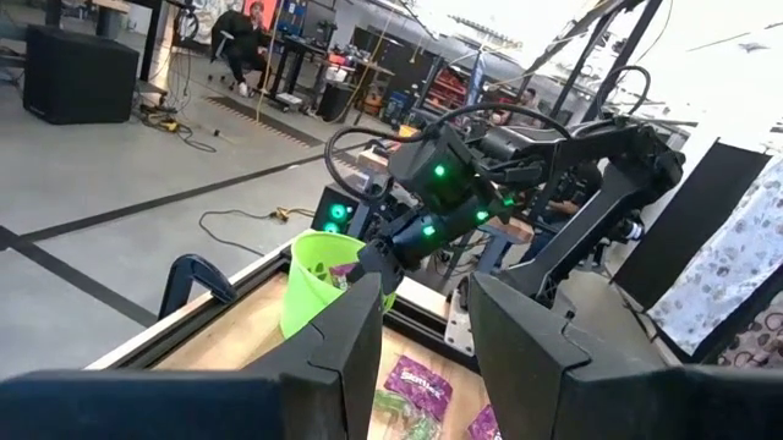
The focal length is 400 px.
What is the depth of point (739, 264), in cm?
299.6
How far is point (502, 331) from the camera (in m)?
0.082
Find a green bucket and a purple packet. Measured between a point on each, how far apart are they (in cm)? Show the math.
Green bucket: at (322, 249), depth ≈ 56.5 cm
Purple packet: at (414, 383), depth ≈ 52.2 cm
Offset across the image ≈ 21.6 cm
Depth offset = 56.5 − 52.2 = 4.3 cm
Distance = √(offset across the image² + depth offset²) = √(21.6² + 4.3²) = 22.0 cm
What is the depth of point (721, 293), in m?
3.058
